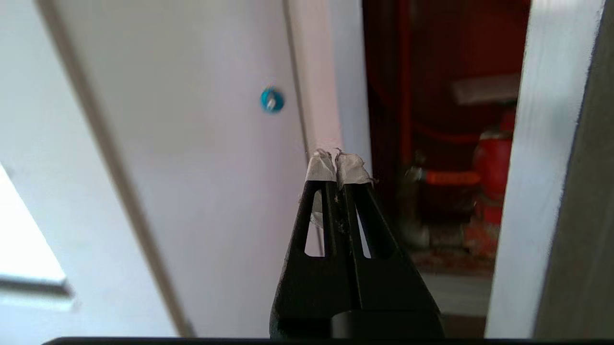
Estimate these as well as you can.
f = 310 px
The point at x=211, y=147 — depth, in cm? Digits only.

70.6

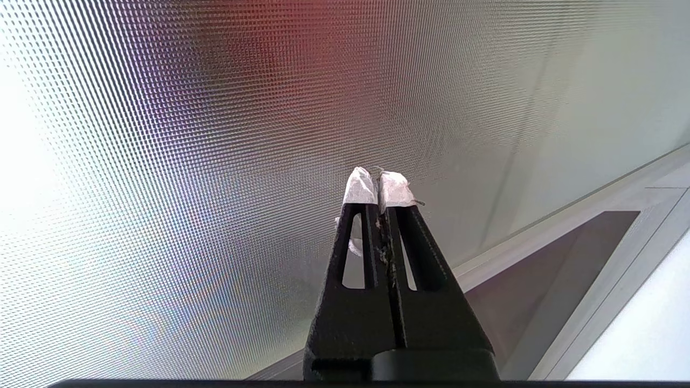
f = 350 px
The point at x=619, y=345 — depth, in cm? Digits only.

53.3

